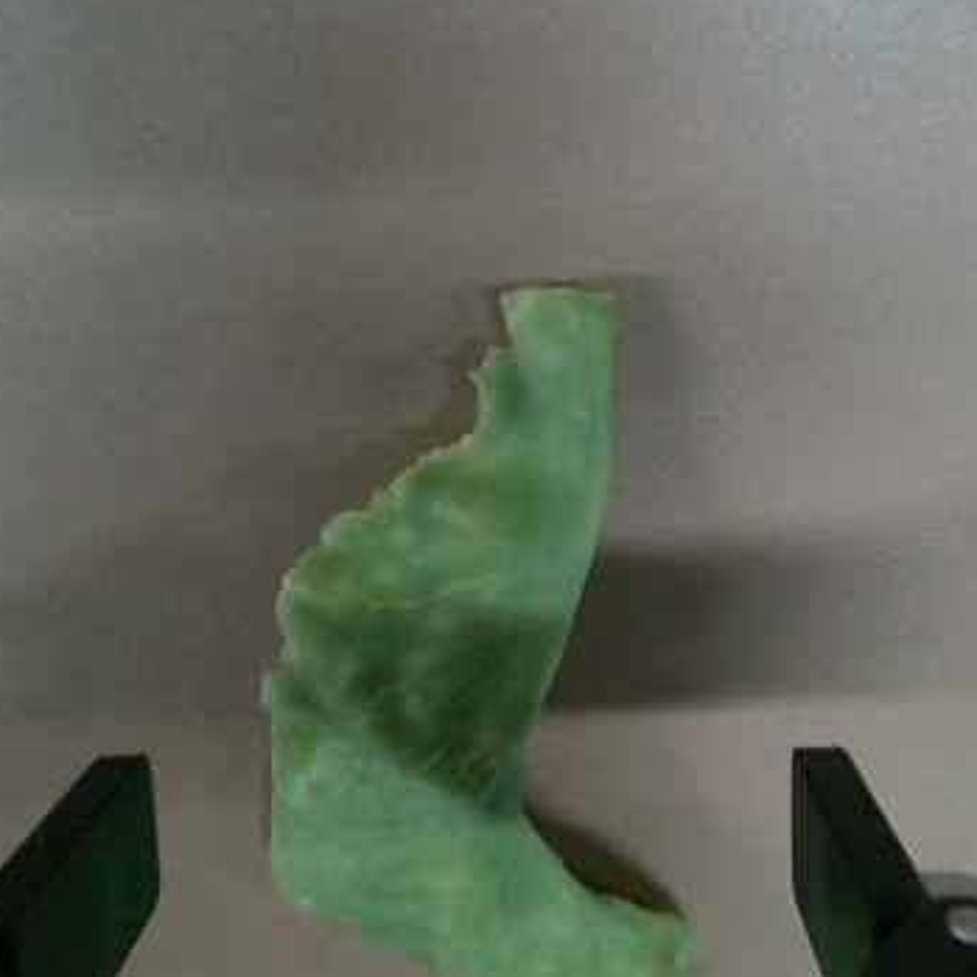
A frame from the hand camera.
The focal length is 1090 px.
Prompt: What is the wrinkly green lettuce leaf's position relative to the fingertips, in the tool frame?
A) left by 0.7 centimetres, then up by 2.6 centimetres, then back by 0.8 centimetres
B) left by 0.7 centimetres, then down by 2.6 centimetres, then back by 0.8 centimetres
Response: A

